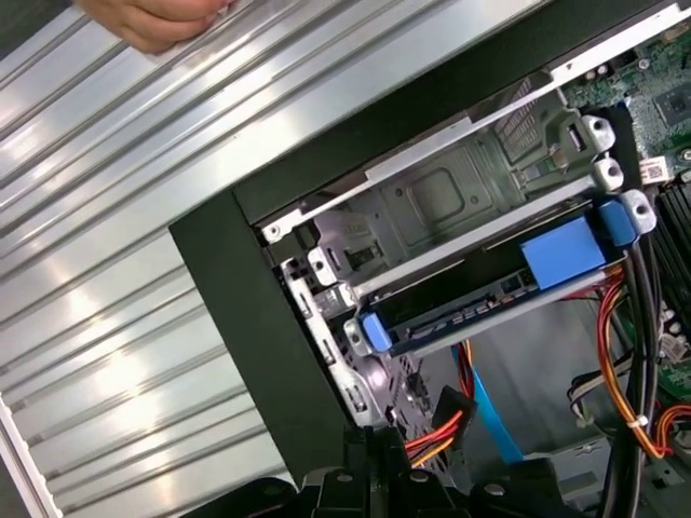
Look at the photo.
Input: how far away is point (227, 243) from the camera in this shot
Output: 18.1 cm
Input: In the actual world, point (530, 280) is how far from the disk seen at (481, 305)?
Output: 2.3 cm
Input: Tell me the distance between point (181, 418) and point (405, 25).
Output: 38.8 cm
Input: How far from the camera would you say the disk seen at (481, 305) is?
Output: 18.4 cm
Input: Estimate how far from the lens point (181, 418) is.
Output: 39.6 cm
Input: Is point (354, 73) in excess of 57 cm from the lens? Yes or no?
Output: No
